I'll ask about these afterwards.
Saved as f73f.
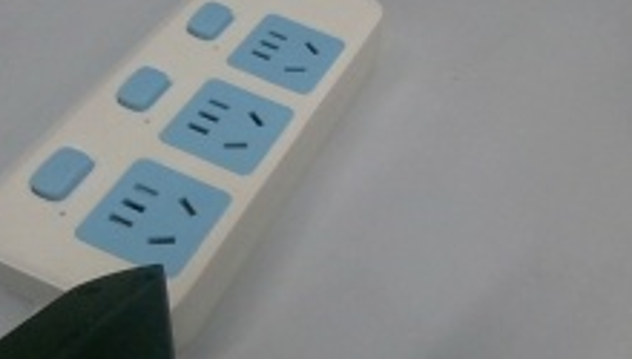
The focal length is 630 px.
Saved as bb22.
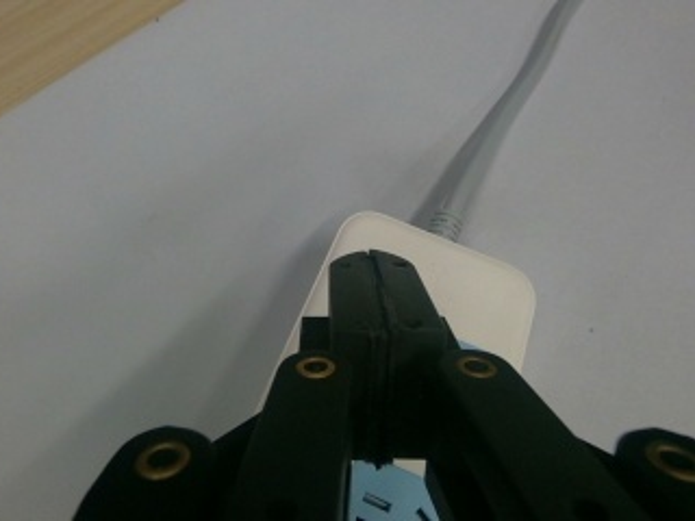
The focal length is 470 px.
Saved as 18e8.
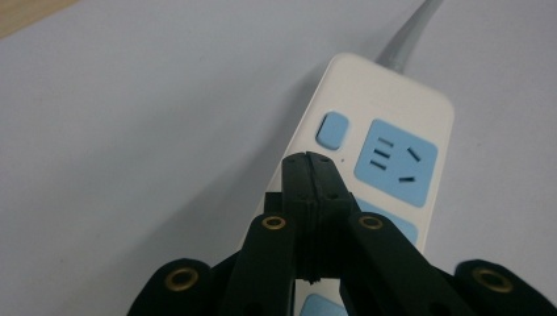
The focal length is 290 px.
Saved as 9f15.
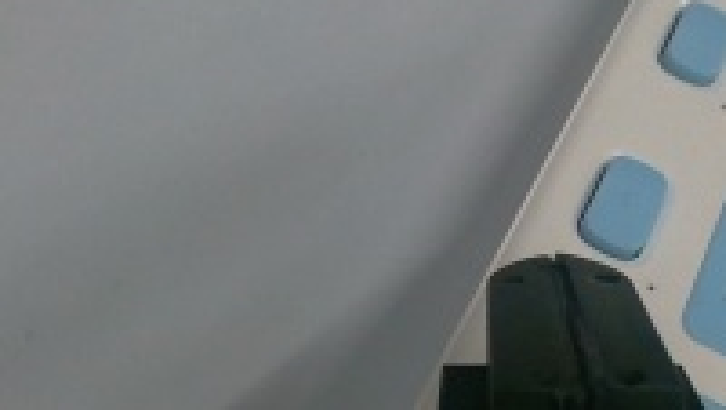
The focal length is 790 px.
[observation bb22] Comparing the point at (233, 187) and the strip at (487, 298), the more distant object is the point at (233, 187).
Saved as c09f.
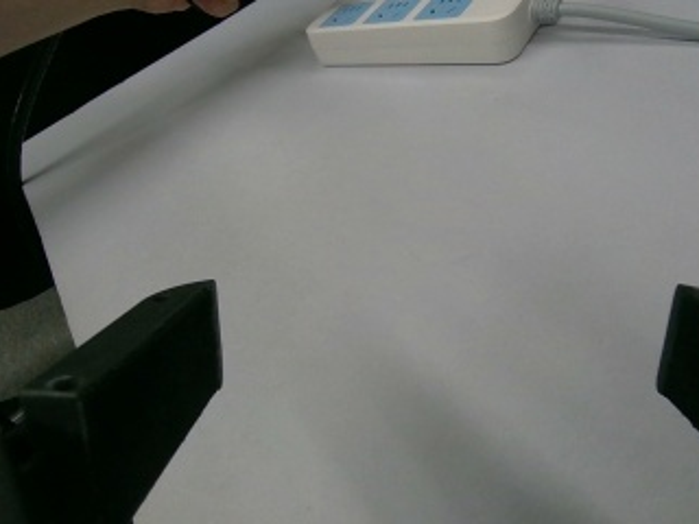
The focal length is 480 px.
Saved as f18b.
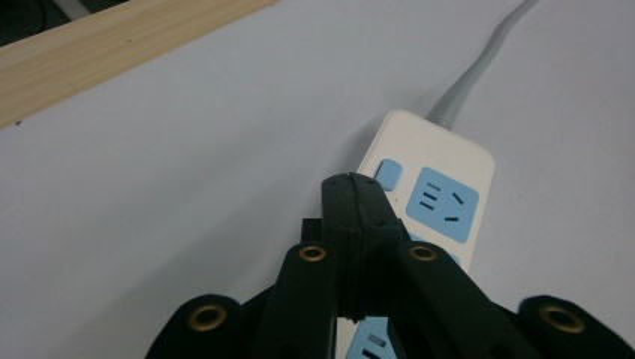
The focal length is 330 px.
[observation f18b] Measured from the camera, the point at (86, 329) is 14.9 centimeters away.
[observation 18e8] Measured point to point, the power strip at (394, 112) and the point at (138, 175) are 13.3 centimeters apart.
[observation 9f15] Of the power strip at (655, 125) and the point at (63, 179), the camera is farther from the point at (63, 179).
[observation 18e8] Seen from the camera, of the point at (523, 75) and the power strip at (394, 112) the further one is the point at (523, 75).
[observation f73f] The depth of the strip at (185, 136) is 21.8 centimeters.
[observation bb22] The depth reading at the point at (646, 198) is 22.0 centimeters.
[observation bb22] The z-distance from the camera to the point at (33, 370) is 15.7 centimeters.
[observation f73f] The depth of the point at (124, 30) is 29.4 centimeters.
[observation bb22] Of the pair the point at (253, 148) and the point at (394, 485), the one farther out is the point at (253, 148).
